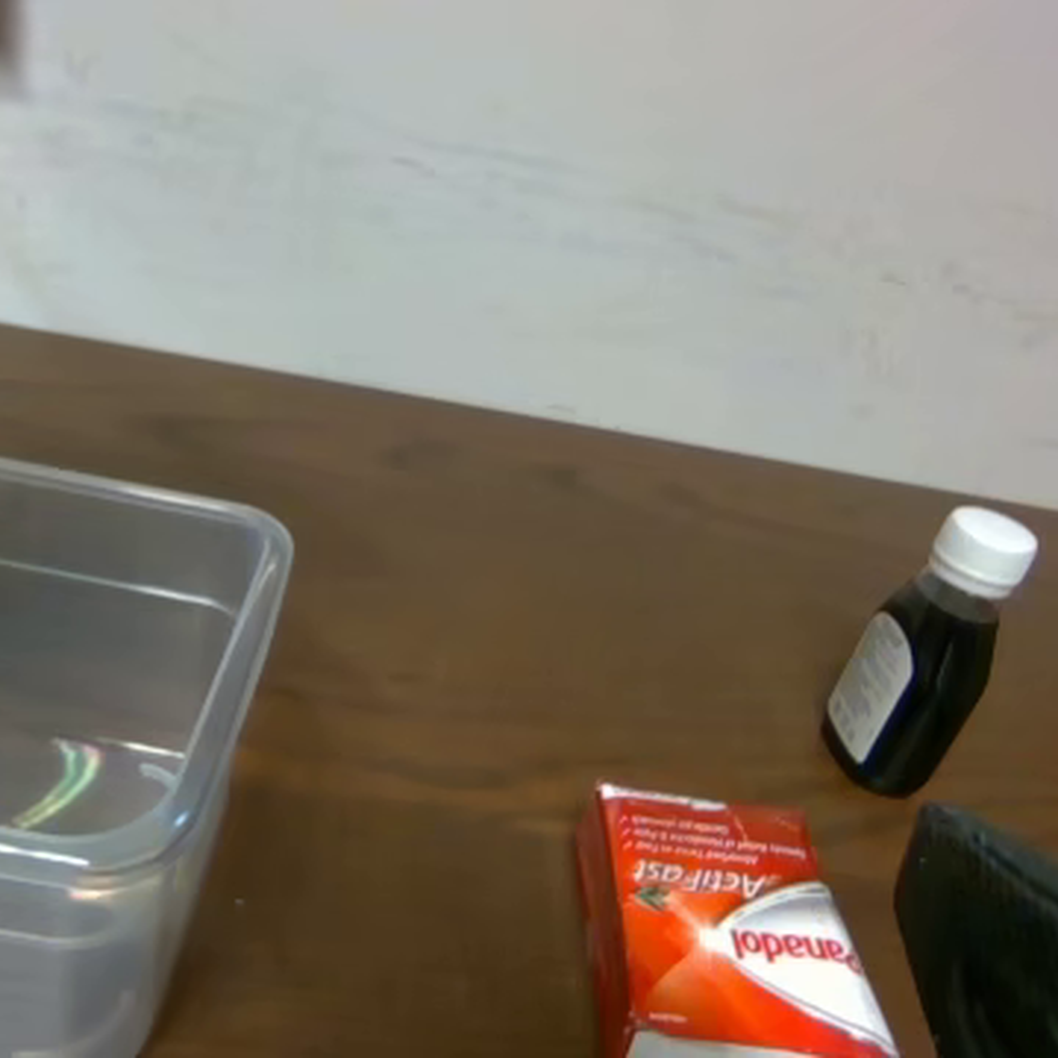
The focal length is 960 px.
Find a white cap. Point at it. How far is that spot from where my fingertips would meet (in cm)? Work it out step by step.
Where the fingertips would meet: at (424, 875), depth ~ 9.5 cm
White cap: at (985, 545), depth ~ 32.6 cm
Forward = object depth - fingertip depth = 32.6 - 9.5 = 23.1 cm
Right of the fingertips ~ 19.3 cm
Down from the fingertips ~ -2.8 cm
Distance = sqrt(forward**2 + right**2 + down**2) = sqrt(23.1**2 + 19.3**2 + (-2.8)**2) = 30.2 cm
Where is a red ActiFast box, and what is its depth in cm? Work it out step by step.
Location: (724, 959)
Opposite edges: (589, 921), (841, 921)
Apparent size = 841 - 589 = 252 px
Real size ~ 6.9 cm
Distance from the camera = focal length * real size / apparent size = 960 * 6.9 / 252 = 26.3 cm
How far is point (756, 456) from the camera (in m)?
0.624
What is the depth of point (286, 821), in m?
0.308
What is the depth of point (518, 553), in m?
0.472
